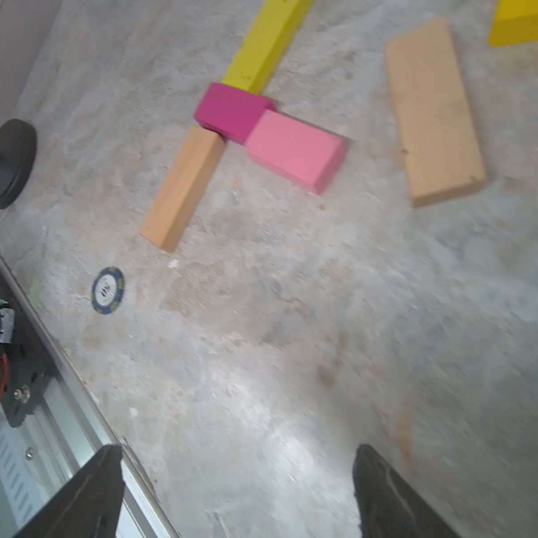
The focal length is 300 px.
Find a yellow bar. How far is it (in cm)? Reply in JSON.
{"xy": [275, 25], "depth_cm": 21.4}
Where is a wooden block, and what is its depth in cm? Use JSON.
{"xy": [445, 172], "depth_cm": 14.4}
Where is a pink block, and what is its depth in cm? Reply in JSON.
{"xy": [230, 109], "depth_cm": 22.0}
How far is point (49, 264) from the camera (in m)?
0.329
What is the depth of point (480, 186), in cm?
14.4
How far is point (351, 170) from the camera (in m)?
0.182
